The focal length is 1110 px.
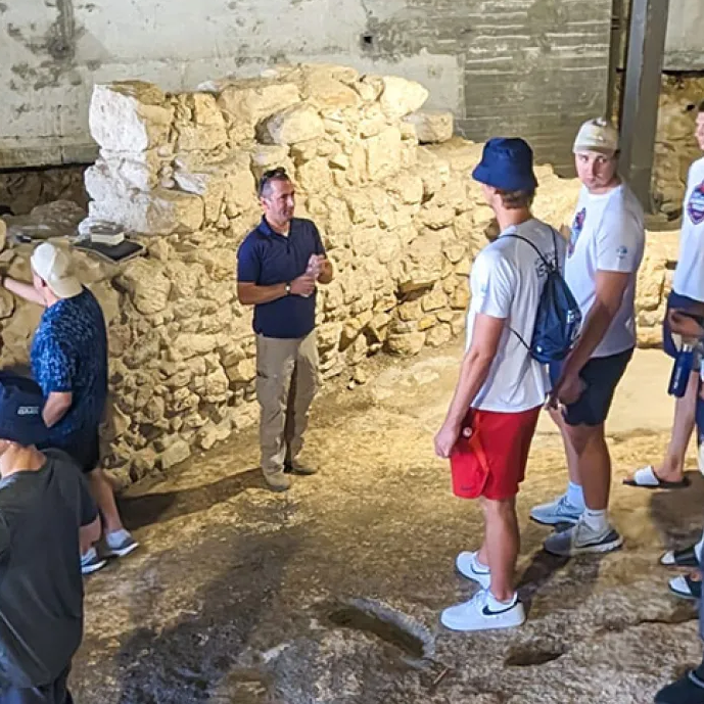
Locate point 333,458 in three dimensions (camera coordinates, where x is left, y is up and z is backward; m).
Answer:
(0.10, -0.59, -6.18)

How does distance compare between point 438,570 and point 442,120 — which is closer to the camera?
point 438,570

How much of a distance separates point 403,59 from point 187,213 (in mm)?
5312

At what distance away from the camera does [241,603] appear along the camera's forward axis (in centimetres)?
465

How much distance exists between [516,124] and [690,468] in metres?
6.33

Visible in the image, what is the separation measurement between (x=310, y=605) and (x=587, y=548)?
49.1 inches

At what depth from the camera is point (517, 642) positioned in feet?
13.9

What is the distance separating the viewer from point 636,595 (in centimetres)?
451

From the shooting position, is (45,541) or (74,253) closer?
(45,541)

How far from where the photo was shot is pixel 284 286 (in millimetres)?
5449

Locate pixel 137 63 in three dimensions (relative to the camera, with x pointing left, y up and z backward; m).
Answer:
(1.94, 2.60, -10.08)

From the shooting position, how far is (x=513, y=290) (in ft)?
12.9

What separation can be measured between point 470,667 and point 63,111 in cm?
747

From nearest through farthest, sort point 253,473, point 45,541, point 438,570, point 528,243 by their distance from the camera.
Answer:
point 45,541, point 528,243, point 438,570, point 253,473

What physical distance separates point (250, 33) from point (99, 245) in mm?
5066

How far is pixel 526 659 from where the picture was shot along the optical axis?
415 cm

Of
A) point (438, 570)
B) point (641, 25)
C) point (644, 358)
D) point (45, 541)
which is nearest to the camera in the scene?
point (45, 541)

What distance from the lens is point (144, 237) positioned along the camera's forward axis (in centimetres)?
603

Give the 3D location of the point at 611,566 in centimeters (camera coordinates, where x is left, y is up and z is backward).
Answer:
(-110, -91, -477)

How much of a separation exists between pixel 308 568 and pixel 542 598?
1.04 metres

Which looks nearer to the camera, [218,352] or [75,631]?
[75,631]

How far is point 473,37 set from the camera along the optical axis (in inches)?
432

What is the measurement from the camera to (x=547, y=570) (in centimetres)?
475
